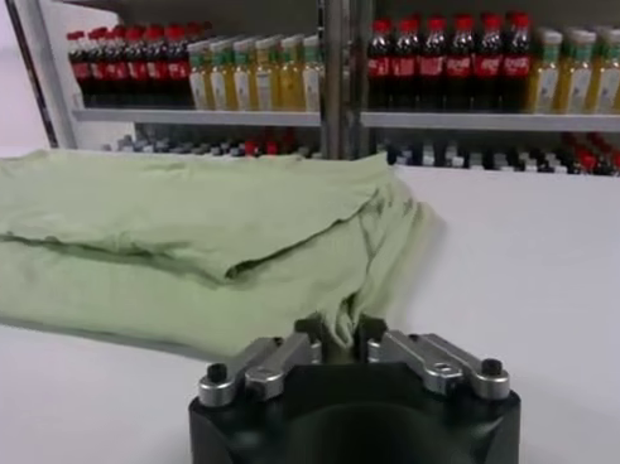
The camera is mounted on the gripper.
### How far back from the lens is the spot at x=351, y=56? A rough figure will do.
The spot at x=351, y=56 sits about 110cm away.

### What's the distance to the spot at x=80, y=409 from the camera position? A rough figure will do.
21cm, roughly.

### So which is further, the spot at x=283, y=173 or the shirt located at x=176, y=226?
The spot at x=283, y=173 sits farther back.

